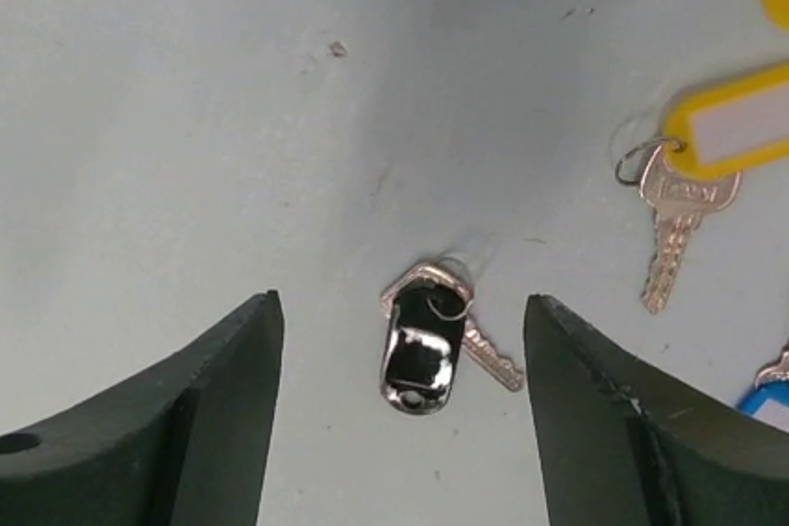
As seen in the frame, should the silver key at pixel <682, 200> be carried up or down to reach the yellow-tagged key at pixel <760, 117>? up
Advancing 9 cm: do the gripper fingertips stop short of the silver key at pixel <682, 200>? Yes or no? No
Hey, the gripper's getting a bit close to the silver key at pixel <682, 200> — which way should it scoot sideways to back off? left
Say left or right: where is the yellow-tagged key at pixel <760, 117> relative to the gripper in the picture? right
